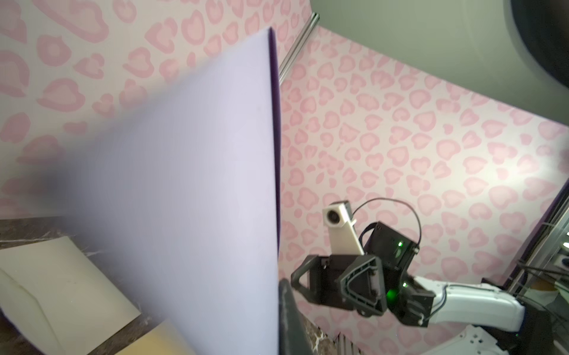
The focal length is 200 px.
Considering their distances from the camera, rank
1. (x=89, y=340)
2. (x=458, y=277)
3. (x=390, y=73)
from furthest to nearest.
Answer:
(x=390, y=73) > (x=458, y=277) > (x=89, y=340)

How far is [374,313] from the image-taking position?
0.240 metres

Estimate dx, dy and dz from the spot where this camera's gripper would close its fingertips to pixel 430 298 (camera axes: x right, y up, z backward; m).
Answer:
(0.251, -0.138, -0.233)

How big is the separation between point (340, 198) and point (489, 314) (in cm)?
46.4

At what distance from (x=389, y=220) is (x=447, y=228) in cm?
17.6

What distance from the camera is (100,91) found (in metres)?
0.409

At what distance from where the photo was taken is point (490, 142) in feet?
2.160

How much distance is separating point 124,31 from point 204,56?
19.8 cm

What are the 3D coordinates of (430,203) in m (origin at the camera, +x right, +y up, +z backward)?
(0.529, -0.086, -0.690)

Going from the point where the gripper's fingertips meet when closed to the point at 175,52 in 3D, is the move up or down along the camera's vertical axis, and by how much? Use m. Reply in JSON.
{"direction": "up", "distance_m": 0.339}

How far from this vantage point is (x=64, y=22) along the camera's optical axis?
1.066 ft

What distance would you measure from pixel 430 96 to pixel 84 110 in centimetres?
101.3

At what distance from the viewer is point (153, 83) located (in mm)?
486

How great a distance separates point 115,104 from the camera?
44.2 cm

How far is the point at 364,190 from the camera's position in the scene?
2.481 ft

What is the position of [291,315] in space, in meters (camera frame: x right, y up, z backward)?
(0.005, -0.046, -0.071)

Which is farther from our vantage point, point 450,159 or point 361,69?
point 361,69

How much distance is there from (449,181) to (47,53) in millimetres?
1050

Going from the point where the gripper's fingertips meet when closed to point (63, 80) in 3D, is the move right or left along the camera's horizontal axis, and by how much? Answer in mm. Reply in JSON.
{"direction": "left", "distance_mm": 386}

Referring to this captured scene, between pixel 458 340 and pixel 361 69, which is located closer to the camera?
pixel 458 340

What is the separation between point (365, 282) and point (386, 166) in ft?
1.929

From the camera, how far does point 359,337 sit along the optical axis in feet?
2.301

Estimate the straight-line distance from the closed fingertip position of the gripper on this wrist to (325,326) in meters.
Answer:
0.810

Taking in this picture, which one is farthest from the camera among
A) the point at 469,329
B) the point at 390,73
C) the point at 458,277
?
the point at 390,73

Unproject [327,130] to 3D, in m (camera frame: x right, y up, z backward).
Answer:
(0.201, 0.177, -0.814)

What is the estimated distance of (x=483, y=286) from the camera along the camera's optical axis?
1.348 feet

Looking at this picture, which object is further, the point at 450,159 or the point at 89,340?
the point at 450,159
